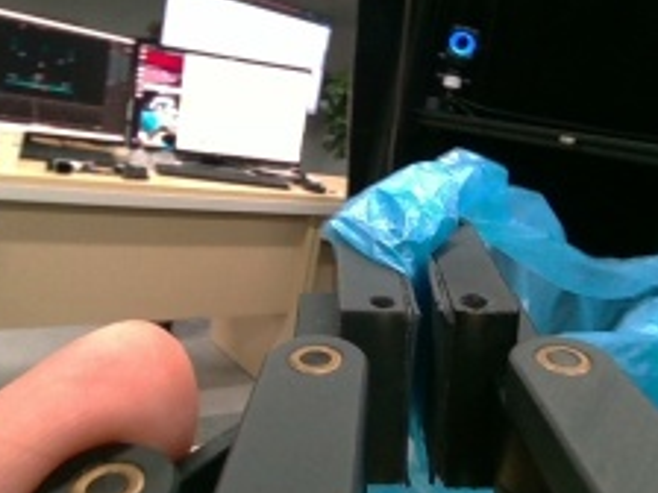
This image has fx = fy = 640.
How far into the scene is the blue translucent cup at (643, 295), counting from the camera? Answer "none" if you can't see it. none
